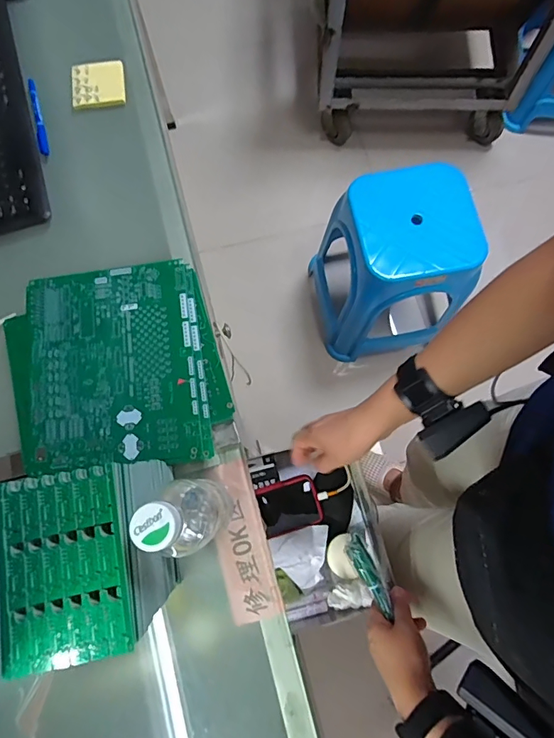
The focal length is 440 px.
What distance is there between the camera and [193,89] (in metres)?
1.49

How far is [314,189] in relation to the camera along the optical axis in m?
1.50

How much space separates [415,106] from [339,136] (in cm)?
24.3

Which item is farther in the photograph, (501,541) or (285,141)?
(285,141)

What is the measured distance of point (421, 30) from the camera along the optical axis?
1293mm

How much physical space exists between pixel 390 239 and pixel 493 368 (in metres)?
0.63

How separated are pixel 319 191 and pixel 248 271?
0.38 metres

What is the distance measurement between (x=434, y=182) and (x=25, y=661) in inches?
41.27

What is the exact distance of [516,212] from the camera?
5.268ft

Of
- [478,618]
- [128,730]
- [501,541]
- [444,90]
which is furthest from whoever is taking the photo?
[444,90]

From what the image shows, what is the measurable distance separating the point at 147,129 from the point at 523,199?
1.45m

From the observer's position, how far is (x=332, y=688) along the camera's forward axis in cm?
132.6

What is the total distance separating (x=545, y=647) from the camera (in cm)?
33.4

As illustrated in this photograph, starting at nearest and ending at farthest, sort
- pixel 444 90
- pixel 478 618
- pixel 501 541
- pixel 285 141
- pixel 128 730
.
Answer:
1. pixel 501 541
2. pixel 478 618
3. pixel 128 730
4. pixel 444 90
5. pixel 285 141

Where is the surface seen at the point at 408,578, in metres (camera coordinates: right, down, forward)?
(0.171, 0.274, 0.569)

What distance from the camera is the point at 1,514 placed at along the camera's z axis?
0.32 meters

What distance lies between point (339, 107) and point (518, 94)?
51.9 centimetres

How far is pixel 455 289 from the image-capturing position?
3.316 feet

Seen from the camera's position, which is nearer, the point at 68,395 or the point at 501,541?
the point at 501,541

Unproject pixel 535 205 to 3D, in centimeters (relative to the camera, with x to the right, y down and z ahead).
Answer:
(94.0, -59.6, 158.6)

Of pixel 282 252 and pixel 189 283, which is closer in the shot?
pixel 189 283

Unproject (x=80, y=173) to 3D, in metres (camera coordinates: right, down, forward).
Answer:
(-0.306, -0.305, 0.679)

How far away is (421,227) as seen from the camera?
962mm
